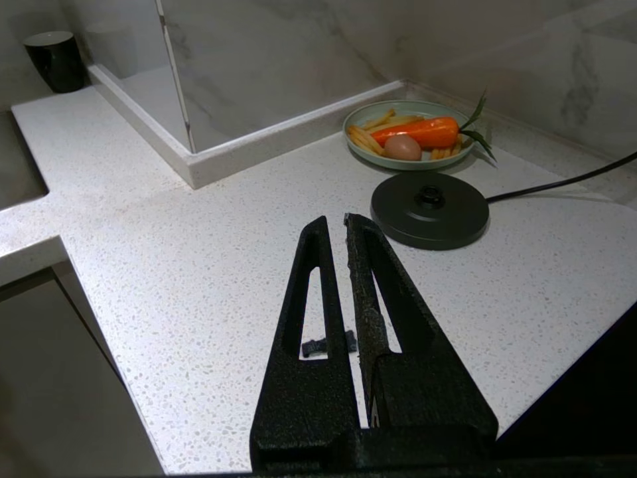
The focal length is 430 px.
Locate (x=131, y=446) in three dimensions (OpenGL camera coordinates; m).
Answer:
(-0.365, -0.404, -0.821)

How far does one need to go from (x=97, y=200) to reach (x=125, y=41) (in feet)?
0.76

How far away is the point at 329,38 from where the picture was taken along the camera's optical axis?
0.60m

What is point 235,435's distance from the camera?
326 millimetres

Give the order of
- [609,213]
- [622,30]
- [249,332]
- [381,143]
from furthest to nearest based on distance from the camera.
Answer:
[381,143], [609,213], [622,30], [249,332]

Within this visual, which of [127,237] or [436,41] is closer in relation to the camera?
[127,237]

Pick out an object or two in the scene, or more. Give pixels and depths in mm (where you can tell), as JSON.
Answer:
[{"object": "small black scrap", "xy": [312, 348]}, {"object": "black hob", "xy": [633, 372], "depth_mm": 353}]

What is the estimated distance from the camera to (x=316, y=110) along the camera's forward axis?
0.66m

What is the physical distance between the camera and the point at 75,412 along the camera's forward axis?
683 mm

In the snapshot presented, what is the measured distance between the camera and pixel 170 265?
0.47m

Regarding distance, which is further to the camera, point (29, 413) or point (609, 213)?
point (29, 413)

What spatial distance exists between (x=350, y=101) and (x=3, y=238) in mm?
514

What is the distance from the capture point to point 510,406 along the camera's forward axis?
33.6 centimetres

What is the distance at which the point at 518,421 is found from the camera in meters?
0.33

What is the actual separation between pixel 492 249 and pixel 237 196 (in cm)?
31.5

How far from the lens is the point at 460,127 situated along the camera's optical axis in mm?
603

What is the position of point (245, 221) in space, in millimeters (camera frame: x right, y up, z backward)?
(-89, 21, -520)

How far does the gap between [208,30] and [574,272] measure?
0.48 meters
